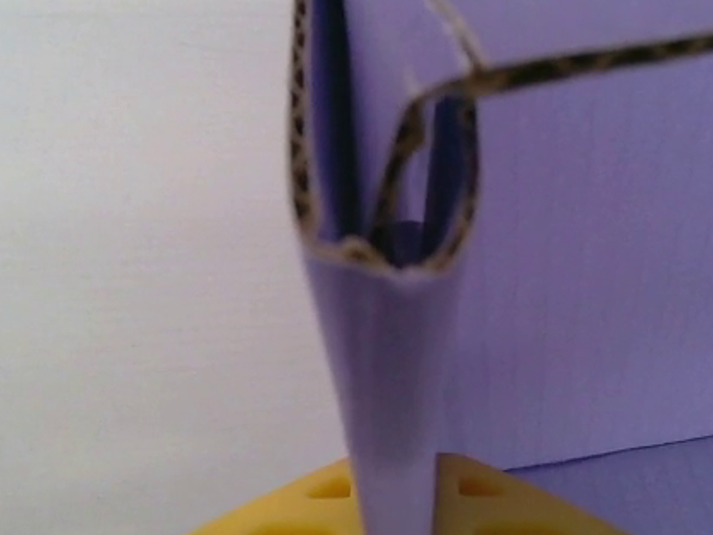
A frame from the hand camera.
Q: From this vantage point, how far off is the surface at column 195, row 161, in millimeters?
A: Estimated at 237 mm.
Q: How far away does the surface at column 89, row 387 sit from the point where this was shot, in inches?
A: Its depth is about 8.0 in.
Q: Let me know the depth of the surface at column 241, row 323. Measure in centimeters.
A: The depth is 21.8 cm.
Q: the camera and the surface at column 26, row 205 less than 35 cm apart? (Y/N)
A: Y
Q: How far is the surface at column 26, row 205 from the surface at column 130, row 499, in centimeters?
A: Just about 9.8 cm.
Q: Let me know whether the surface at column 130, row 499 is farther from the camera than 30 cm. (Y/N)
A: N
